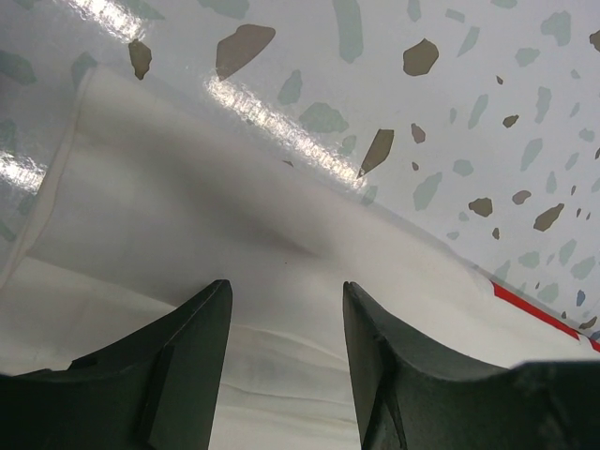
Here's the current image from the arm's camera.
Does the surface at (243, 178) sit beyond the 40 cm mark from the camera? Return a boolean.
false
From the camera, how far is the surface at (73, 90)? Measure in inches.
5
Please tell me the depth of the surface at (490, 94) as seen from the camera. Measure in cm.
18
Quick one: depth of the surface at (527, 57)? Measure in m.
0.18
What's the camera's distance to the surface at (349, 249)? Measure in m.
0.18
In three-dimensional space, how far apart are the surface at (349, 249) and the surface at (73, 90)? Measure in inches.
5
